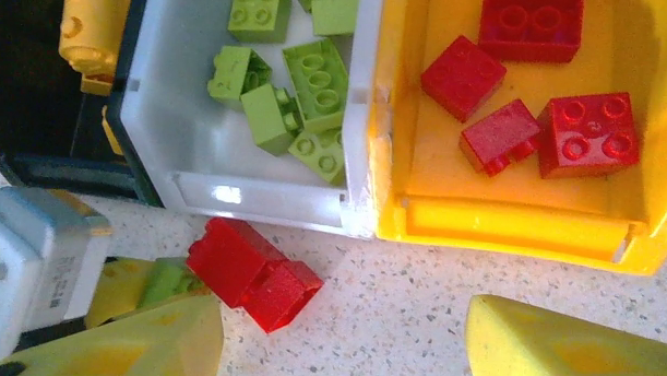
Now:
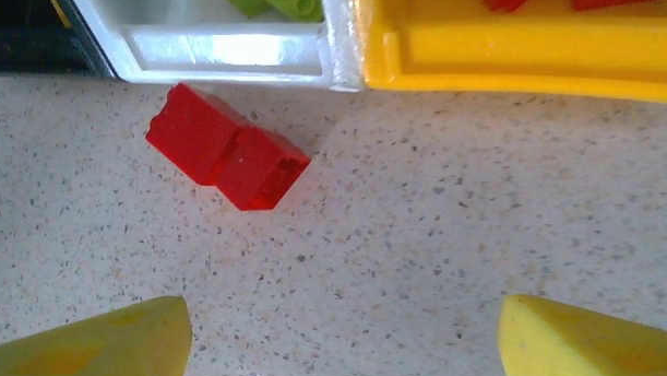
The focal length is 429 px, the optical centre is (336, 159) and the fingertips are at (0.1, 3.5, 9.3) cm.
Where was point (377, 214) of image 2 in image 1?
[379, 335]
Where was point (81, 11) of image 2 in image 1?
[143, 163]
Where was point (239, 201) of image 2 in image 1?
[266, 326]
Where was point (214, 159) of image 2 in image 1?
[245, 286]
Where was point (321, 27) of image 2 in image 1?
[343, 195]
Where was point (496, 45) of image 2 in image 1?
[481, 221]
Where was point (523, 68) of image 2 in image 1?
[501, 238]
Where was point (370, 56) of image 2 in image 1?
[382, 222]
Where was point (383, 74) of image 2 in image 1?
[392, 234]
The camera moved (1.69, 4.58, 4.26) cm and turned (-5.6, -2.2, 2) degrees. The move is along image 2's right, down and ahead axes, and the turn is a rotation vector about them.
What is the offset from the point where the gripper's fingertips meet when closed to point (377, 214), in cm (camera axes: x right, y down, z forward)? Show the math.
In image 1: (379, 335)
Lens distortion: small
Without the rotation = (379, 335) rotated by (5.6, 2.2, -2) degrees = (399, 287)
Shift in y = 287 − 214 = 73 px
Pixels from centre = 287 − 159 = 128 px
Depth = (focal length × move down − pixels from centre × move ahead) / shift = (429 × 4.58 − 128 × 4.26) / 73 = (1964.82 − 545.28) / 73 = 1419.54 / 73 = 19.4 cm
Right of the camera = (x − centre x) × depth / focal length = (377 − 336) × 19.4 / 429 = 1.9 cm
Down from the camera = (y − centre y) × depth / focal length = (214 − 159) × 19.4 / 429 = 2.5 cm
Offset = (right, down, depth) − fingertips = (1.9, 2.5, 19.4) − (0.1, 3.5, 9.3) = (1.8, -1.0, 10.1) cm
Would closing now pinch that exact spot? no
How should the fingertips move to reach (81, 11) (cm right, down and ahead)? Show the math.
In image 1: (143, 163)
Lens distortion: small
Without the rotation = (143, 163) rotated by (5.6, 2.2, -2) degrees = (161, 128)
Shift in y = 128 − 11 = 117 px
Pixels from centre = 128 − 159 = -31 px
Depth = (focal length × move down − pixels from centre × move ahead) / shift = (429 × 4.58 − (-31) × 4.26) / 117 = (1964.82 − (-132.06)) / 117 = 2096.88 / 117 = 17.9 cm
Right of the camera ≈ -10.8 cm
Down from the camera ≈ -6.3 cm
Offset = (right, down, depth) − fingertips = (-10.8, -6.3, 17.9) − (0.1, 3.5, 9.3) = (-10.9, -9.8, 8.6) cm
Would closing now pinch that exact spot? no
